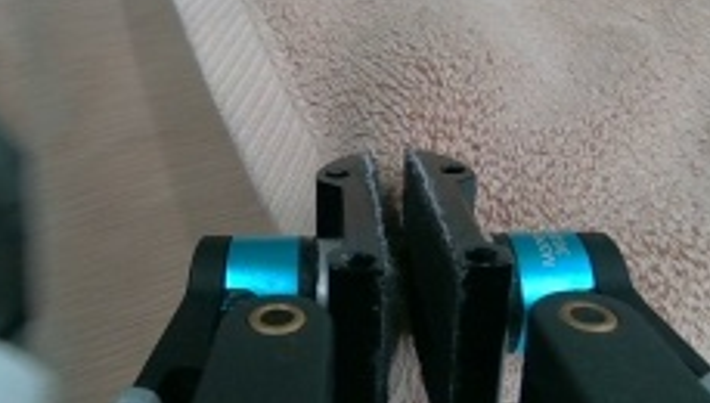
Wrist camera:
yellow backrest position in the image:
Not found
point (x=379, y=274) camera distance (m):
0.080
cloth position in the image:
(x=621, y=13)
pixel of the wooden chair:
Not in the image
